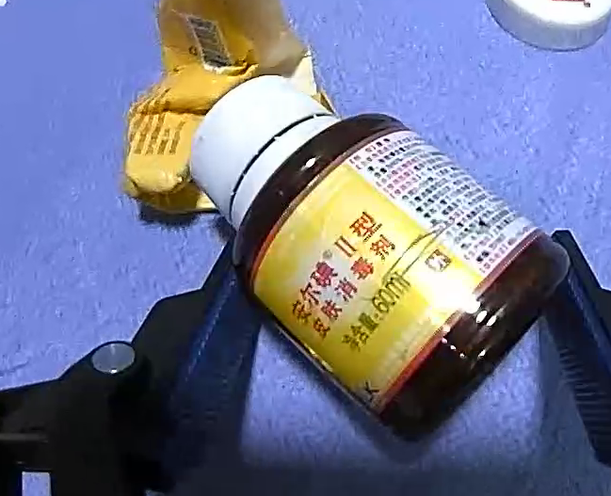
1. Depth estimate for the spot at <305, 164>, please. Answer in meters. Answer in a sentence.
It's roughly 0.091 m from the lens.
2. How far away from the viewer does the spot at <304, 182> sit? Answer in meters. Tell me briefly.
About 0.090 m.
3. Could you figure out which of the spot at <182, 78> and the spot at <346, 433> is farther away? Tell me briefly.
Looks like the spot at <182, 78>.
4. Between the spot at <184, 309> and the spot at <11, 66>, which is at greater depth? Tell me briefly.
The spot at <11, 66>.
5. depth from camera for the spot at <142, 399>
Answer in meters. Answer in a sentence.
The camera is 0.079 m from the spot at <142, 399>.
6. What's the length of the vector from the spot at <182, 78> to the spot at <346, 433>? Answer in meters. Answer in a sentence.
The distance is about 0.092 m.
